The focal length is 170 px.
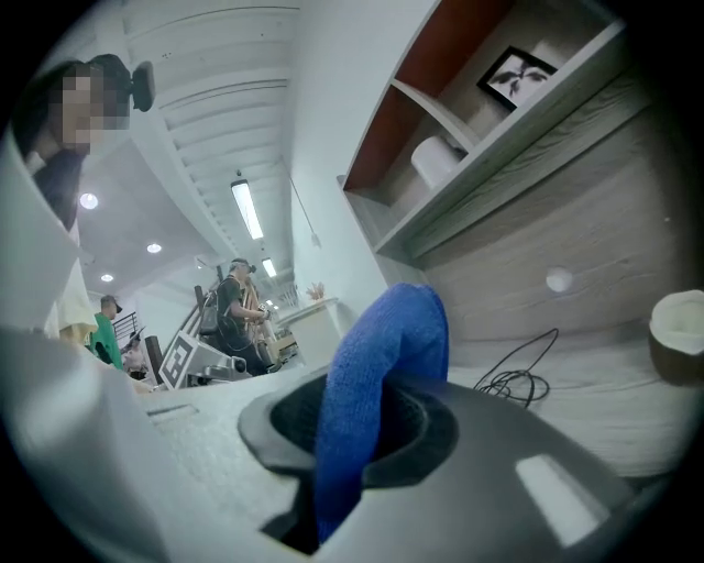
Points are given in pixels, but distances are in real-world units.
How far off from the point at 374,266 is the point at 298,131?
1.263 meters

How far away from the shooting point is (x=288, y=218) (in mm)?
2438

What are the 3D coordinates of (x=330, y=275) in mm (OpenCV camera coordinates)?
(-206, -47, 1480)

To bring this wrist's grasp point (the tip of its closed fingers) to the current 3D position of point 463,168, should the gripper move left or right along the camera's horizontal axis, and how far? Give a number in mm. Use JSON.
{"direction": "right", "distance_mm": 154}

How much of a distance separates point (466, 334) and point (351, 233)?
0.715 meters

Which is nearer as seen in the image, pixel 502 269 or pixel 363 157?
pixel 502 269

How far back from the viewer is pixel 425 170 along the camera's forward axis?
0.255 m

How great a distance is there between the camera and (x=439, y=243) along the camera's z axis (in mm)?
381

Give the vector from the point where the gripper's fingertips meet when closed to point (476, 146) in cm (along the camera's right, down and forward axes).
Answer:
(16.1, -22.0, 3.7)

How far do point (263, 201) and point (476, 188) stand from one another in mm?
2811

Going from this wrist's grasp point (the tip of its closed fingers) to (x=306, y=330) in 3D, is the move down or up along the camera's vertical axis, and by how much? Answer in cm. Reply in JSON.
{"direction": "down", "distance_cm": 27.0}

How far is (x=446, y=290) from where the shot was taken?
423 mm

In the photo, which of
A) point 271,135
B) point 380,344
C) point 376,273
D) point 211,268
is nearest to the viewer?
point 380,344

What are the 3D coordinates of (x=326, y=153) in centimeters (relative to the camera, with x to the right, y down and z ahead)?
(-15.5, -72.6, 80.1)

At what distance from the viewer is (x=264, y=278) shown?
3992 mm

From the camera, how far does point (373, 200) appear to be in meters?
0.483

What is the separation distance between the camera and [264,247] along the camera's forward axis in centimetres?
344.4

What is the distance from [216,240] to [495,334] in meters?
3.230

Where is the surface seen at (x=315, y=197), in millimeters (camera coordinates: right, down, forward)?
(-293, -640, 1175)

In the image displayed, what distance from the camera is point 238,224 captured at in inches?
94.56

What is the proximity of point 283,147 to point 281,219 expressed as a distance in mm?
1504

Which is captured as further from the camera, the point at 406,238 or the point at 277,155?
the point at 277,155

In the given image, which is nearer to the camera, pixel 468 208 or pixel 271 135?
pixel 468 208

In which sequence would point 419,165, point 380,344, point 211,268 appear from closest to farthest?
point 380,344 < point 419,165 < point 211,268

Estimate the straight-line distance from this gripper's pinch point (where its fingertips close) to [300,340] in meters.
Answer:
1.027

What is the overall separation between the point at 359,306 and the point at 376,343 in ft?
3.494

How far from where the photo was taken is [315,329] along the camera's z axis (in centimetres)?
104.9
